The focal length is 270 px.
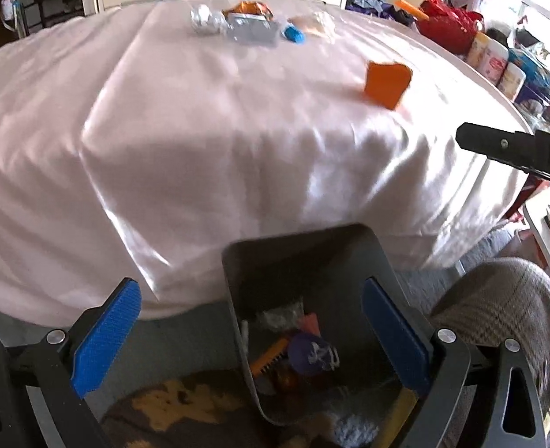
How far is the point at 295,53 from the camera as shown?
250 millimetres

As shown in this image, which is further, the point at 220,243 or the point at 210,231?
the point at 220,243

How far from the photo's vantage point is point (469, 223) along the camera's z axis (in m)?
0.351

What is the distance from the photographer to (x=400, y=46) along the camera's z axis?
364 mm

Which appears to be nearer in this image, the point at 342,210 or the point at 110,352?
the point at 110,352

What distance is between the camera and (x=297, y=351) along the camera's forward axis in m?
0.405

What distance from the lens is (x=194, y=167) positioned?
0.172 meters

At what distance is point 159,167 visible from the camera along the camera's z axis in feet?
0.536

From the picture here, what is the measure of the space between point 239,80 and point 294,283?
1.014ft

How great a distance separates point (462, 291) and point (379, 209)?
6.60 inches

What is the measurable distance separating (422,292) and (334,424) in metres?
0.346

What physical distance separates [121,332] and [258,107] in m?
0.160

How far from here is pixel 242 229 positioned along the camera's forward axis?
25.7 cm

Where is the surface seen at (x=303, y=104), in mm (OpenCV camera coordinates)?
(22, -88, 186)

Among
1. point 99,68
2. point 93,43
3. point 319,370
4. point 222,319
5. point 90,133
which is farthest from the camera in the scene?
point 222,319

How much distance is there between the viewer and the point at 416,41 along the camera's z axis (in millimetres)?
420

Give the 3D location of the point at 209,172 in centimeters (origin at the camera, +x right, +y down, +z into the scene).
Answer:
(-4.4, -3.5, 17.9)

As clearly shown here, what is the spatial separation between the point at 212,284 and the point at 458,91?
426 mm

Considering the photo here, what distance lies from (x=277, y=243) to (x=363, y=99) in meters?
0.175

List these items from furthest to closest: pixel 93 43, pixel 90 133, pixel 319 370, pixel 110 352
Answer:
1. pixel 319 370
2. pixel 93 43
3. pixel 90 133
4. pixel 110 352

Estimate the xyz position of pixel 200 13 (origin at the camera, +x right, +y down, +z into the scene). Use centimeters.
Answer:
(-8.3, -24.7, 24.0)

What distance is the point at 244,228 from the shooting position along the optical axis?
257 millimetres

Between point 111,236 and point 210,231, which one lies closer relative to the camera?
point 111,236
